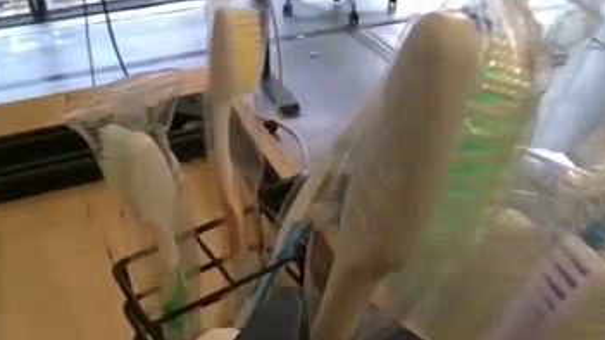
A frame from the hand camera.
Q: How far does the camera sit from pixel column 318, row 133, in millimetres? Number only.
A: 2235
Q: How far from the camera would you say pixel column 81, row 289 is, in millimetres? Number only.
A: 351
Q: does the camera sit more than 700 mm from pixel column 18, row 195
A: No
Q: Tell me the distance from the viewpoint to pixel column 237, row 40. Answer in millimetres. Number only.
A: 191
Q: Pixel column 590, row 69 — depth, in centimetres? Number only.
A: 272.3
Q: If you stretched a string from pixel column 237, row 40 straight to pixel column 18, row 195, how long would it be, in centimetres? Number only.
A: 32.5
